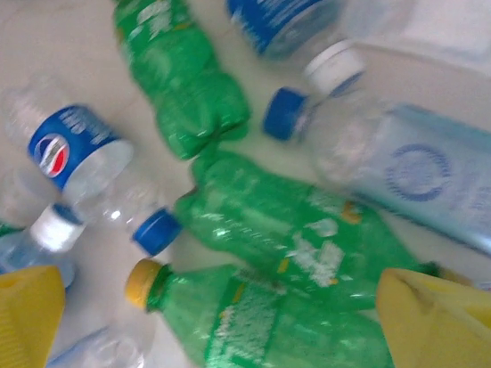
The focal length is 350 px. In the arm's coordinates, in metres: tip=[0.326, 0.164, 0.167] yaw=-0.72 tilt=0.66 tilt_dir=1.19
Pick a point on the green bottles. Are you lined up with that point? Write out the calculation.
Green bottles: at (288, 240)
Where the gripper would land if lowered straight down: (263, 250)
Offset right in the image ≈ 0.013 m
Offset up in the image ≈ 0.006 m
Image right, in the arm's axes = (cos(yaw), sin(yaw)) = (cos(-0.72), sin(-0.72)) = (0.752, -0.659)
Image up, in the arm's axes = (-sin(yaw), cos(yaw)) = (0.659, 0.752)
Move = offset right × image right + offset up × image up = 0.013 × (0.752, -0.659) + 0.006 × (0.659, 0.752) = (0.014, -0.004) m
New position = tip + move = (0.326, 0.164) + (0.014, -0.004) = (0.340, 0.160) m
Length of the move = √(0.014² + (-0.004)²) = 0.015 m
Lined up (within 0.02 m)? 0.015 < 0.02, so yes
